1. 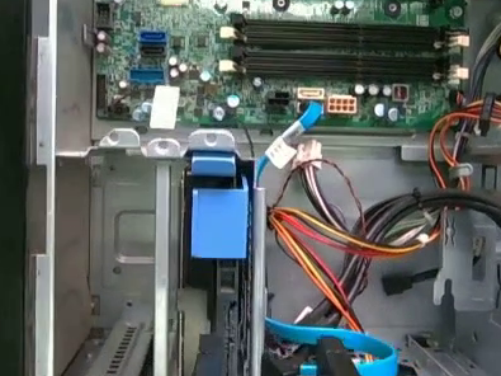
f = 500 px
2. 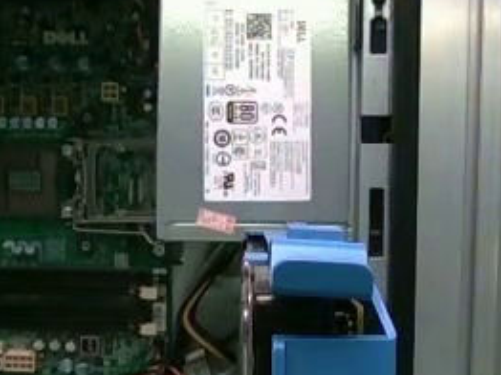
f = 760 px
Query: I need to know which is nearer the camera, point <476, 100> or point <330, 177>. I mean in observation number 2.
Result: Point <330, 177>, by the look of it.
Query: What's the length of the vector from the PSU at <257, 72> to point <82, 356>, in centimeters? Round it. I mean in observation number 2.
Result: About 22 centimetres apart.
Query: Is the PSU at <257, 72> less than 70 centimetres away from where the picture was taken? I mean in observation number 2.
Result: Yep
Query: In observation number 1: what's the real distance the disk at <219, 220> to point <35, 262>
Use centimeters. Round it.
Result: It's about 7 centimetres.
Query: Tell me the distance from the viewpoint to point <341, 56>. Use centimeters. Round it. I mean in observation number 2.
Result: About 30 centimetres from the camera.
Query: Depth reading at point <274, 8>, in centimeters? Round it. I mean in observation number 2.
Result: Approximately 30 centimetres.
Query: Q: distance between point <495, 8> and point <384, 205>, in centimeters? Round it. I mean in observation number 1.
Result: 17 centimetres
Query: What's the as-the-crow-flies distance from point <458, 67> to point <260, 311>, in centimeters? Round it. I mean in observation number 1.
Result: About 21 centimetres apart.
